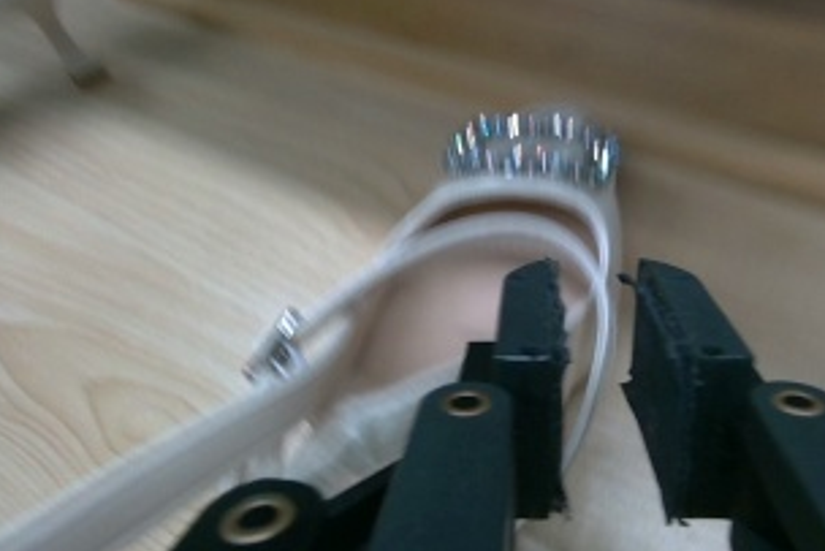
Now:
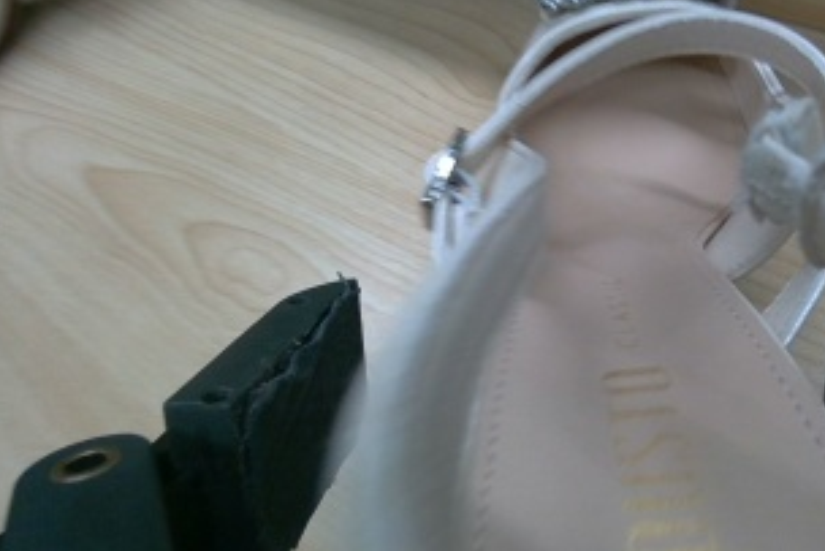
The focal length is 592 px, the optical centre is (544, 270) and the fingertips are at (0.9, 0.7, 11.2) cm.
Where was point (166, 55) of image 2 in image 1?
[74, 198]
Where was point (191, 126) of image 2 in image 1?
[96, 275]
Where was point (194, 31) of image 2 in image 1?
[102, 171]
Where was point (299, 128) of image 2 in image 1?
[202, 276]
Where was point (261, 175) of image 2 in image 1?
[164, 326]
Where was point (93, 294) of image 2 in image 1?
out of view
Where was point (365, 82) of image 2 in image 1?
[266, 225]
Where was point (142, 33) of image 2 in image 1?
[50, 174]
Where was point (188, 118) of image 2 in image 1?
[94, 266]
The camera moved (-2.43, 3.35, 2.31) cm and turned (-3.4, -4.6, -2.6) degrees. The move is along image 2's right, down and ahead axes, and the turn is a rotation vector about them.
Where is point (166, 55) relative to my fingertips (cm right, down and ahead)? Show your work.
In image 1: (74, 198)
Lens distortion: small
With the camera's turn undone = (74, 198) rotated by (3.4, 4.6, 2.6) degrees = (147, 148)
Shift in y = 148 - 55 = 93 px
Pixels from centre = 148 - 270 = -122 px
Depth = (focal length × move down - pixels from centre × move ahead) / shift = (592 × 3.35 - (-122) × 2.31) / 93 = (1983.2 - (-281.82)) / 93 = 2265.02 / 93 = 24.4 cm
Right of the camera ≈ -15.8 cm
Down from the camera ≈ -8.9 cm
Offset = (right, down, depth) - fingertips = (-15.8, -8.9, 24.4) - (0.9, 0.7, 11.2) = (-16.7, -9.6, 13.2) cm
Between the fingers? no
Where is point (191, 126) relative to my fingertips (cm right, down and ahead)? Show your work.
In image 1: (96, 275)
Lens distortion: small
With the camera's turn undone = (96, 275) rotated by (3.4, 4.6, 2.6) degrees = (167, 222)
Shift in y = 222 - 126 = 96 px
Pixels from centre = 222 - 270 = -48 px
Depth = (focal length × move down - pixels from centre × move ahead) / shift = (592 × 3.35 - (-48) × 2.31) / 96 = (1983.2 - (-110.88)) / 96 = 2094.08 / 96 = 21.8 cm
Right of the camera = (x - centre x) × depth / focal length = (191 - 544) × 21.8 / 592 = -13.0 cm
Down from the camera = (y - centre y) × depth / focal length = (126 - 270) × 21.8 / 592 = -5.3 cm
Offset = (right, down, depth) - fingertips = (-13.0, -5.3, 21.8) - (0.9, 0.7, 11.2) = (-13.9, -6.0, 10.6) cm
Between the fingers? no
